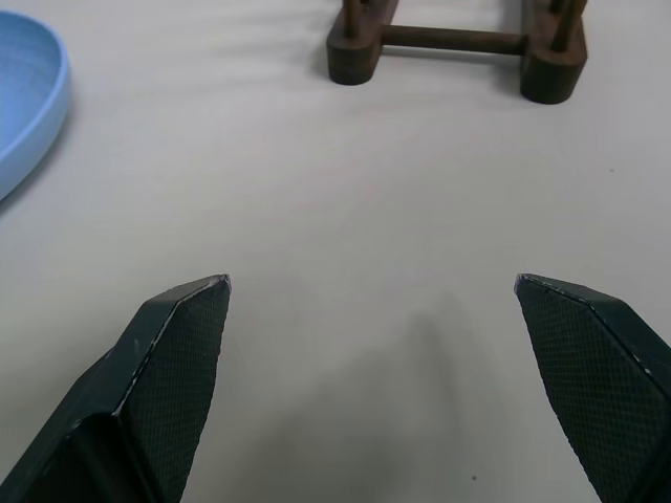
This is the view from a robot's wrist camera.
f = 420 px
How much farther into the scene does the spot at column 412, row 84 lie than the spot at column 160, row 316?
1) 1in 2) 10in 3) 2in 4) 5in
4)
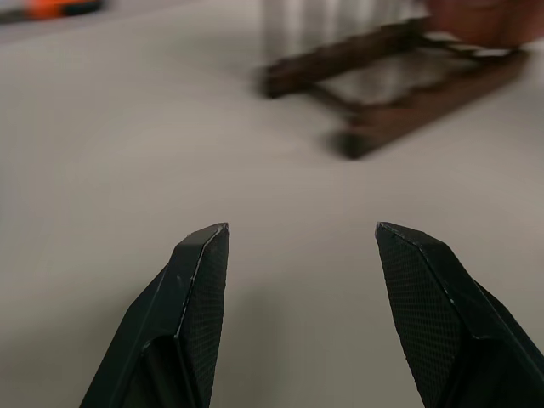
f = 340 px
How much farther into the scene does the spot at column 314, row 51 lie than the spot at column 503, row 318?
1) 14in 2) 9in
2)
